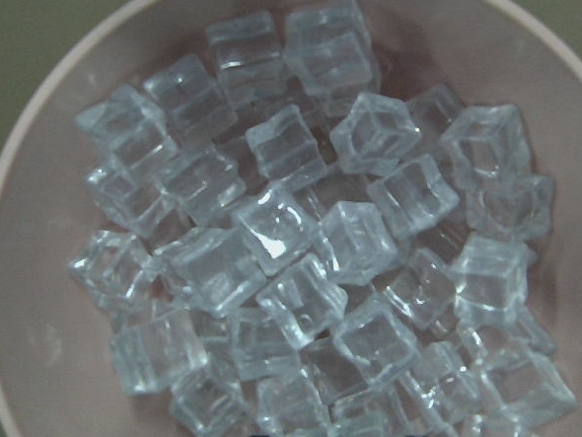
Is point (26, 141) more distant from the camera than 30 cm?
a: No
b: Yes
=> a
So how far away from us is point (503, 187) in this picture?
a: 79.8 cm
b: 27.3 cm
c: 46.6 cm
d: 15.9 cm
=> d
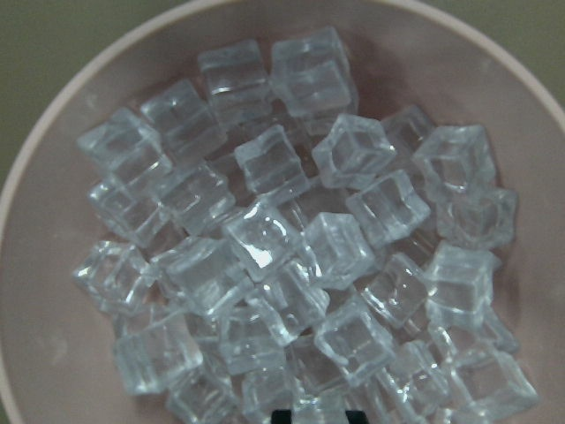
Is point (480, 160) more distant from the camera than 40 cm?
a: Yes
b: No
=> b
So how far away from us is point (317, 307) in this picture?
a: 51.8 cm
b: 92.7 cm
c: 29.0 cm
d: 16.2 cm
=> d
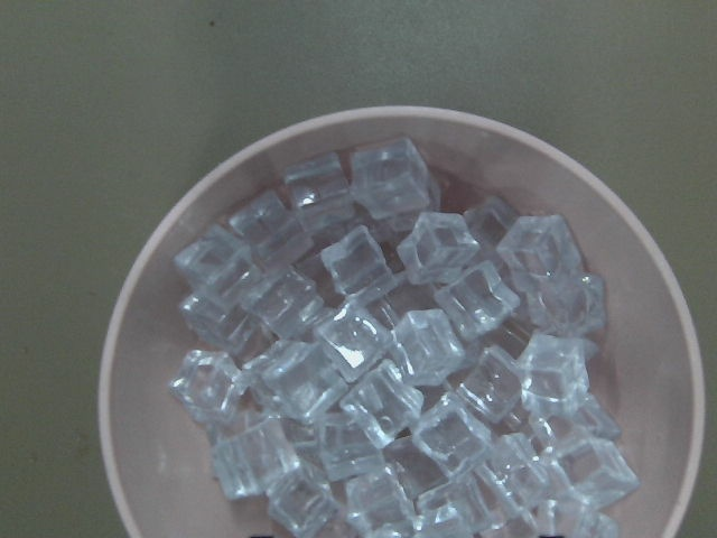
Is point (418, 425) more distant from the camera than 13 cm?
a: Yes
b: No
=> a
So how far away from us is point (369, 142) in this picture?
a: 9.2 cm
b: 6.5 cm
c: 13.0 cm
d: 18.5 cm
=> d
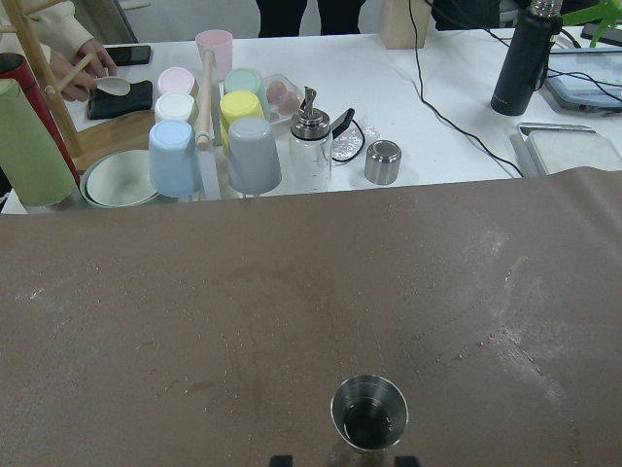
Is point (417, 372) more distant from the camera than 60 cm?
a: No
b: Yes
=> a
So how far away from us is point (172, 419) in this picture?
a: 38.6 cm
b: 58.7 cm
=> a
